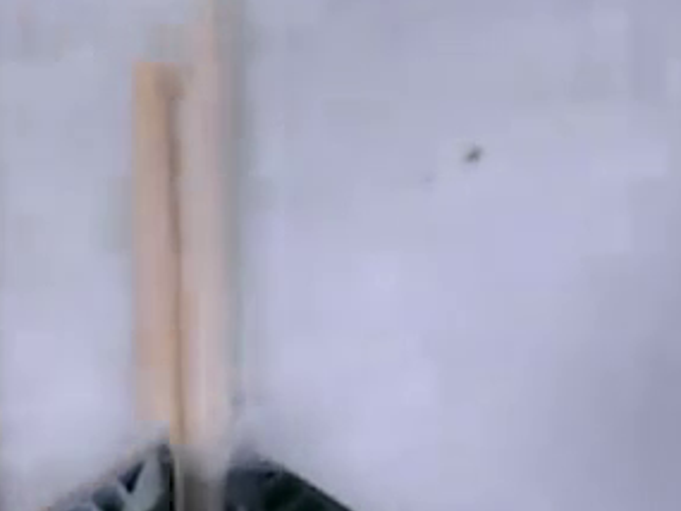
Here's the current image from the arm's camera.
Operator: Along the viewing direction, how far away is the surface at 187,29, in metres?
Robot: 0.105
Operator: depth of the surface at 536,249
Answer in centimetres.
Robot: 11.7
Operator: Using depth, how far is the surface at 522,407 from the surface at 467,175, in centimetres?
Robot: 2.9
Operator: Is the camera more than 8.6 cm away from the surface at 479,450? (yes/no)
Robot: yes
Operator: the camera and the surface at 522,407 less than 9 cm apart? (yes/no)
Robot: no
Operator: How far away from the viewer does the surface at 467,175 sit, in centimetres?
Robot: 11.3
